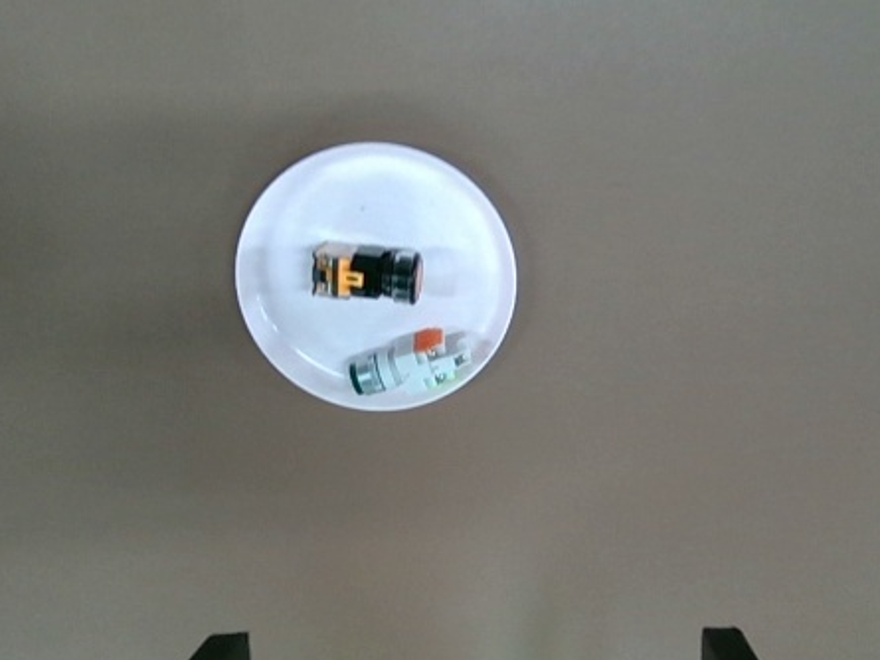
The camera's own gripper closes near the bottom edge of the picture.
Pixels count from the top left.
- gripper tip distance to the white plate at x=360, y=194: 38.8 centimetres.
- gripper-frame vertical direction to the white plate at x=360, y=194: Up.
